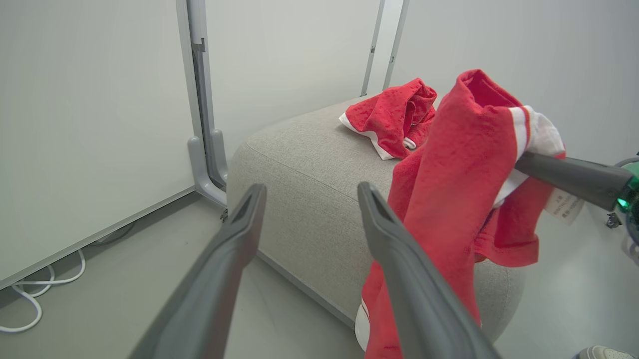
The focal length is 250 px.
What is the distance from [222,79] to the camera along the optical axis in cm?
72.6

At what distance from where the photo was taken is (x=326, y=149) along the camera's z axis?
462mm

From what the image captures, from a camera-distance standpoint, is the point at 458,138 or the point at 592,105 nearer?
the point at 458,138

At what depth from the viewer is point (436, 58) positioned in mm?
1216

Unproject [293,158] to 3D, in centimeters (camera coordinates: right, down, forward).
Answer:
(-4.7, -2.4, 45.3)

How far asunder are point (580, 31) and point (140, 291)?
1612 mm

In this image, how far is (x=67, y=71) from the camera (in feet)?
1.42

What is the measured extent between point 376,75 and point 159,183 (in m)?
1.30

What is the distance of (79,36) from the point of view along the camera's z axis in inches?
16.87

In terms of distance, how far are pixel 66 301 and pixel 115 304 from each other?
10.9 centimetres

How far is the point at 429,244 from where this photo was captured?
182mm

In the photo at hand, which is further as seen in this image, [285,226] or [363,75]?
[363,75]

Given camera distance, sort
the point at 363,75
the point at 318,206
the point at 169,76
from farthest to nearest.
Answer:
the point at 363,75 → the point at 169,76 → the point at 318,206

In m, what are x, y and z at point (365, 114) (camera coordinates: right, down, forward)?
(0.089, -0.110, 0.472)

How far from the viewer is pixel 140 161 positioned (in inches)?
24.00

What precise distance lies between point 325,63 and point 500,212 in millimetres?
1066

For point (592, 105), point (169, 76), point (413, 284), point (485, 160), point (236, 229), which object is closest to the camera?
point (413, 284)

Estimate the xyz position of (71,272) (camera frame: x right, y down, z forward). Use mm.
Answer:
(-601, 246, 559)

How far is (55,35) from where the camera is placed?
39.9cm

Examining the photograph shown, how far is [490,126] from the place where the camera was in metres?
0.15

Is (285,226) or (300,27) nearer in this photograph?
(285,226)

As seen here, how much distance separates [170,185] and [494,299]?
30.83 inches

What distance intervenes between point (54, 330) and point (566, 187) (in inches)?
32.21
